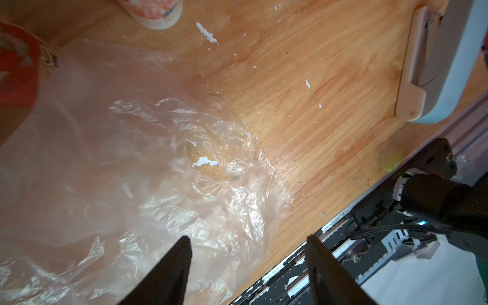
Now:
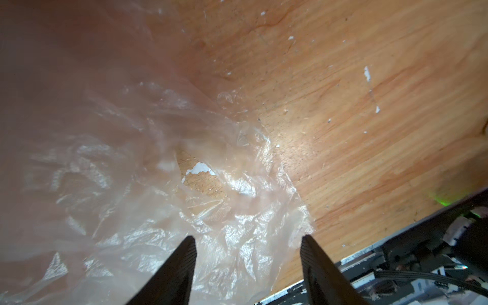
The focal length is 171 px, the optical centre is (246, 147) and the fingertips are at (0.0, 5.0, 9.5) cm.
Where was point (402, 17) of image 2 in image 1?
[321, 48]
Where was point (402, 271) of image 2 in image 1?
[369, 228]
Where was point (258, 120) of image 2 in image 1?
[240, 121]
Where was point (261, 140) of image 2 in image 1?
[244, 134]
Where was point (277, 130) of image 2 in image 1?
[254, 126]
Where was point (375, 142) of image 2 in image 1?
[324, 128]
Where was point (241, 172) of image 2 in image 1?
[232, 156]
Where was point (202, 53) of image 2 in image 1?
[199, 81]
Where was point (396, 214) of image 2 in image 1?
[353, 182]
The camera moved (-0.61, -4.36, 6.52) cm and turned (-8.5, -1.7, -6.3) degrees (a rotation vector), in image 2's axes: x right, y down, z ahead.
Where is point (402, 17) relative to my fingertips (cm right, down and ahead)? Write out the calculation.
In image 1: (321, 48)
Lens distortion: small
Corrected for the turn = (321, 48) rotated by (8.5, 1.7, 6.3) degrees = (349, 19)
Disparity in x = 349 − 402 = -53 px
Pixels from centre = 349 − 246 = 103 px
Depth = (focal length × move right − pixels from centre × move ahead) / disparity = (171 × (-0.61) − 103 × 6.52) / (-53) = (-104.31 − 671.56) / (-53) = -775.87 / (-53) = 14.6 cm
Right of the camera ≈ 13.4 cm
Down from the camera ≈ -10.4 cm
From the fingertips = (right, down, depth) − fingertips = (13.4, -10.4, 14.6) − (0.0, 5.0, 9.5) = (13.4, -15.4, 5.1) cm
Would closing now pinch that exact spot? no
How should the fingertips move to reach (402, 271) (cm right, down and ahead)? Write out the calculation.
In image 1: (369, 228)
Lens distortion: small
Corrected for the turn = (369, 228) rotated by (8.5, 1.7, 6.3) degrees = (361, 213)
Disparity in y = 213 − 271 = -58 px
Pixels from centre = 213 − 147 = 66 px
Depth = (focal length × move down − pixels from centre × move ahead) / disparity = (171 × (-4.36) − 66 × 6.52) / (-58) = (-745.56 − 430.32) / (-58) = -1175.88 / (-58) = 20.3 cm
Right of the camera ≈ 18.5 cm
Down from the camera ≈ 13.8 cm
From the fingertips = (right, down, depth) − fingertips = (18.5, 13.8, 20.3) − (0.0, 5.0, 9.5) = (18.5, 8.8, 10.8) cm
Would closing now pinch that exact spot? no
